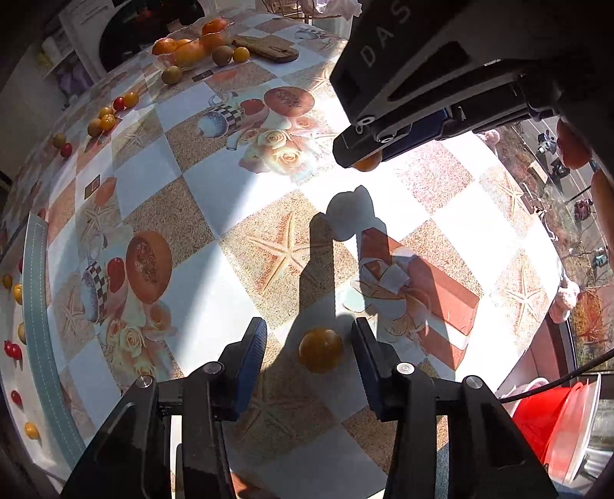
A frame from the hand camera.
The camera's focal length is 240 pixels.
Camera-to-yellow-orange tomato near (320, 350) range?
Approx. 0.113m.
